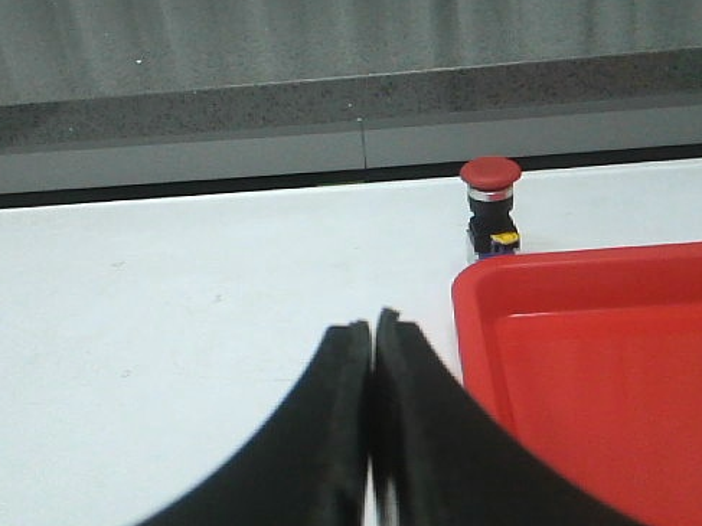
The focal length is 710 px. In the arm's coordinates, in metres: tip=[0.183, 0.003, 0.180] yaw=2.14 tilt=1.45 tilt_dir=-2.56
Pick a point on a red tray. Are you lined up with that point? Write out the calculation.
Red tray: at (662, 371)
Where the gripper would land, going straight down: below the picture
Error right in the picture ≈ 0.151 m
Error up in the picture ≈ 0.204 m
Picture right, in the arm's axes = (cos(yaw), sin(yaw)) = (cos(2.14), sin(2.14)) = (-0.539, 0.842)
Picture up, in the arm's axes = (-sin(yaw), cos(yaw)) = (-0.842, -0.539)
Move = error right · picture right + error up · picture up = 0.151 · (-0.539, 0.842) + 0.204 · (-0.842, -0.539) = (-0.253, 0.017) m
New position = tip + move = (0.183, 0.003) + (-0.253, 0.017) = (-0.070, 0.020) m
Length of the move = √((-0.253)² + 0.017²) = 0.254 m
Lined up (within 0.02 m)? 0.254 ≥ 0.02, so no
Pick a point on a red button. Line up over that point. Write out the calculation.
Red button: at (489, 173)
Where the gripper would land, going straight down: below the picture
Error right in the picture ≈ 0.074 m
Error up in the picture ≈ 0.317 m
Picture right, in the arm's axes = (cos(yaw), sin(yaw)) = (cos(2.14), sin(2.14)) = (-0.539, 0.842)
Picture up, in the arm's axes = (-sin(yaw), cos(yaw)) = (-0.842, -0.539)
Move = error right · picture right + error up · picture up = 0.074 · (-0.539, 0.842) + 0.317 · (-0.842, -0.539) = (-0.307, -0.109) m
New position = tip + move = (0.183, 0.003) + (-0.307, -0.109) = (-0.124, -0.106) m
Length of the move = √((-0.307)² + (-0.109)²) = 0.326 m
Already lined up (within 0.02 m)? 0.326 ≥ 0.02, so no
